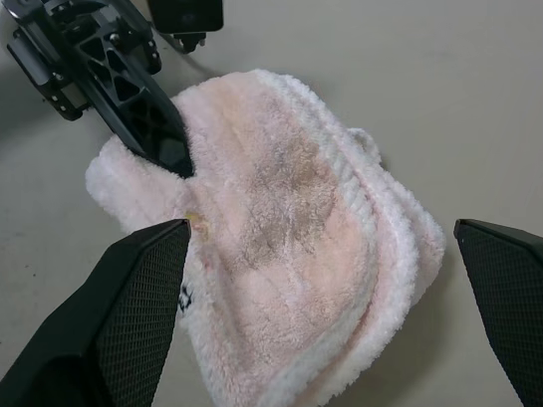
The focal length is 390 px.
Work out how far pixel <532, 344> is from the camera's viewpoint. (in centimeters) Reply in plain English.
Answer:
The depth of pixel <532, 344> is 7.1 cm.
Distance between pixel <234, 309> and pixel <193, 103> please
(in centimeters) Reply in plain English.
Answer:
The distance separating pixel <234, 309> and pixel <193, 103> is roughly 10.1 cm.
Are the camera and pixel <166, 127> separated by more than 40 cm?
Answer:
No
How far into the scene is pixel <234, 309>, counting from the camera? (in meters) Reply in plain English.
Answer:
Looking through the camera, pixel <234, 309> is about 0.150 m away.
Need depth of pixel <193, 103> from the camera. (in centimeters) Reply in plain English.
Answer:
Relative to the camera, pixel <193, 103> sits at a depth of 19.2 cm.
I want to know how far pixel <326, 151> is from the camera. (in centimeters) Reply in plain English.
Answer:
Looking through the camera, pixel <326, 151> is about 17.8 cm away.
